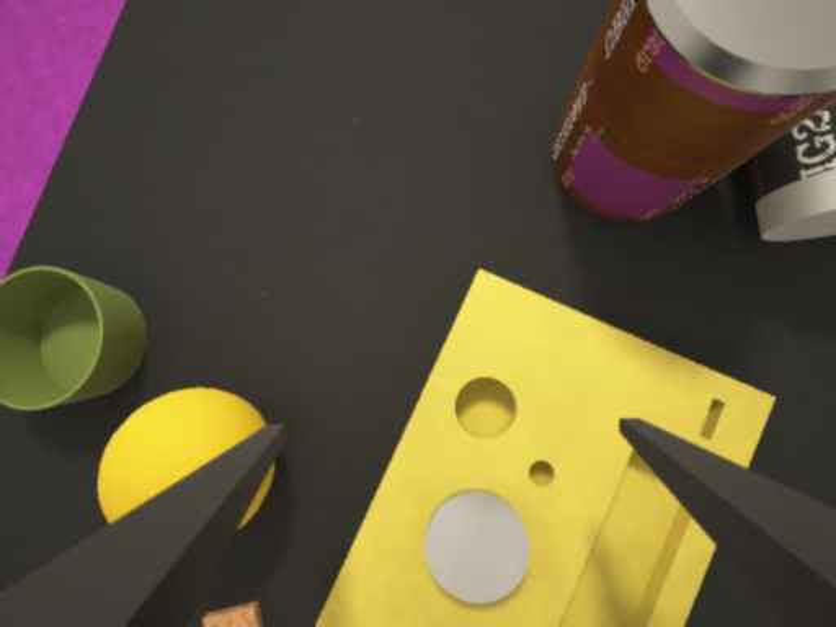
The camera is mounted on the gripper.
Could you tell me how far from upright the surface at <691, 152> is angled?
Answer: 0°
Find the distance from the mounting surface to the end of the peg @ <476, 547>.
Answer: 0.8 centimetres
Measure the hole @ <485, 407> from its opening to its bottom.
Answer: 1.6 centimetres
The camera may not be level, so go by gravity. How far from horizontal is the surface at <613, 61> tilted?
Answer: 90°
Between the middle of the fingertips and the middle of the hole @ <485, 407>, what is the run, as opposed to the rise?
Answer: 1.5 centimetres
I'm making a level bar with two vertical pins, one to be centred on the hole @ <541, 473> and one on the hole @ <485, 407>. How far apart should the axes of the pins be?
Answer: 3.7 centimetres
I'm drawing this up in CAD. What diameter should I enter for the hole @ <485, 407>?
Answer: 2.8 centimetres
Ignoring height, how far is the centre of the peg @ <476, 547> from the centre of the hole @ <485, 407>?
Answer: 5.7 centimetres
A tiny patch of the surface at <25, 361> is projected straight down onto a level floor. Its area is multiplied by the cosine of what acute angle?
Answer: 83°
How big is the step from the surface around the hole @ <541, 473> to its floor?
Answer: 1.0 centimetres
